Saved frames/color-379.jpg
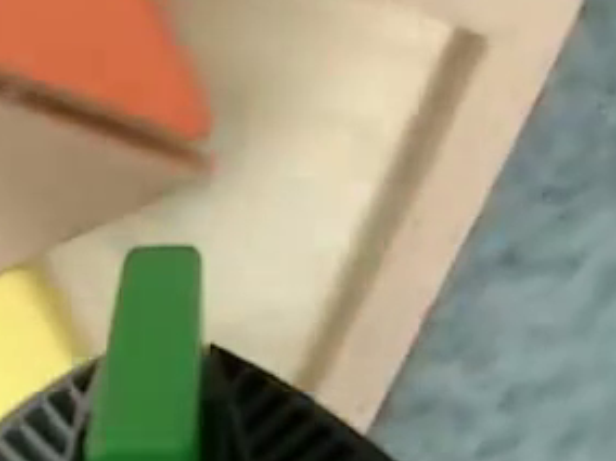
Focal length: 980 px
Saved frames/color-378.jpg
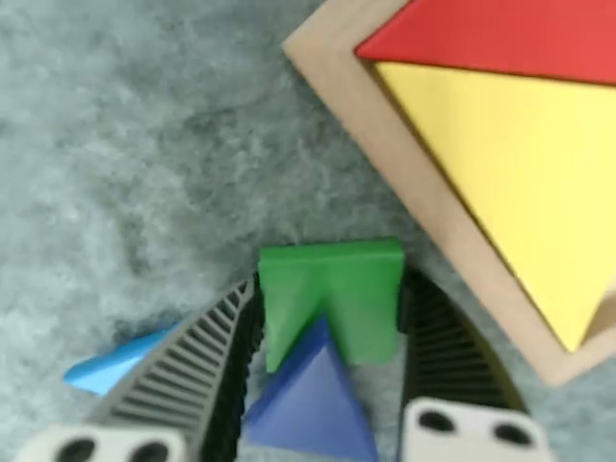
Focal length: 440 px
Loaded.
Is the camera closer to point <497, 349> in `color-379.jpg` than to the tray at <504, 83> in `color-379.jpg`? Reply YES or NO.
NO.

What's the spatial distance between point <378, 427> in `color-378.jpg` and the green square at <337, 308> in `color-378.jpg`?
5.4 centimeters.

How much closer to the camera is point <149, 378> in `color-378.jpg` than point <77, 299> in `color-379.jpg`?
5.4 centimeters.

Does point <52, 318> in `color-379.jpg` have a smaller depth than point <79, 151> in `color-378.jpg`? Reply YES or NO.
NO.

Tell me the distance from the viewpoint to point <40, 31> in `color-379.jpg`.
11.9 centimeters.

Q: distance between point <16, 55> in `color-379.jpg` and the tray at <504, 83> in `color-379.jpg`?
6.1 centimeters.

